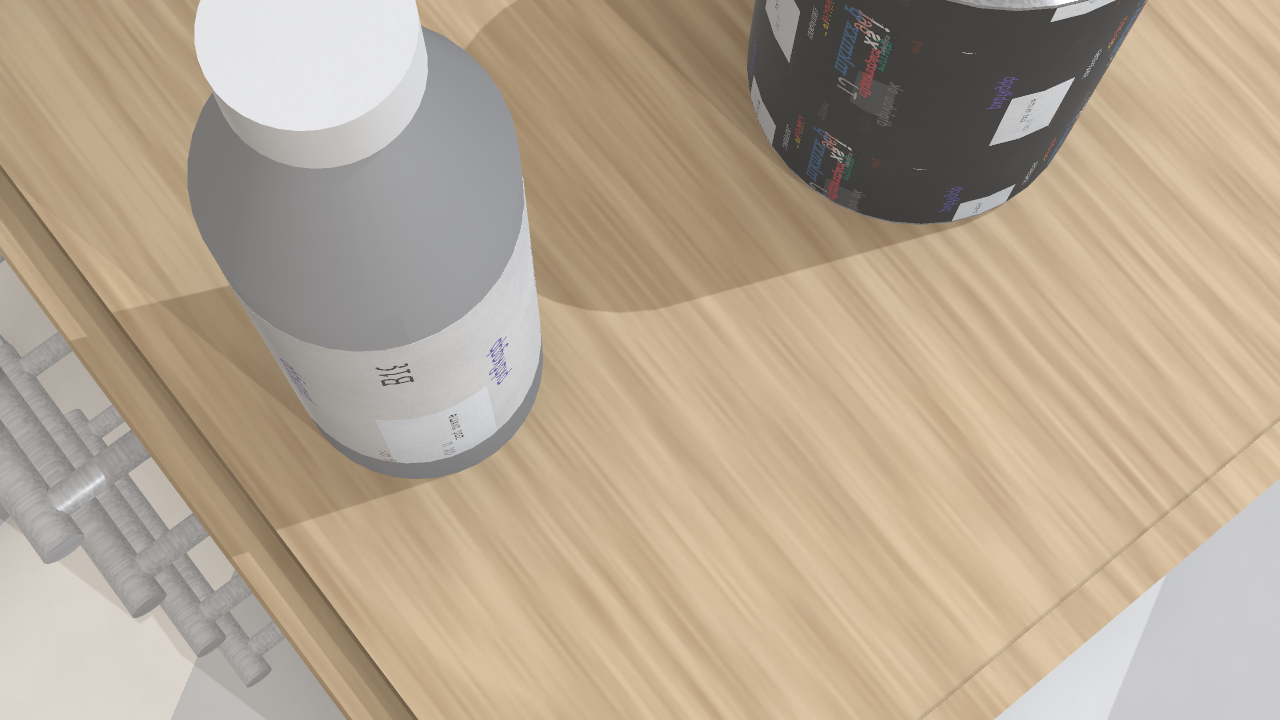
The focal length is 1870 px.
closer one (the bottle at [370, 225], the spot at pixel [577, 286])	the bottle at [370, 225]
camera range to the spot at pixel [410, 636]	38.4 centimetres
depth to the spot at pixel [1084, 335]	40.5 centimetres
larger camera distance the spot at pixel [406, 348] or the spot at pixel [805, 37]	the spot at pixel [805, 37]
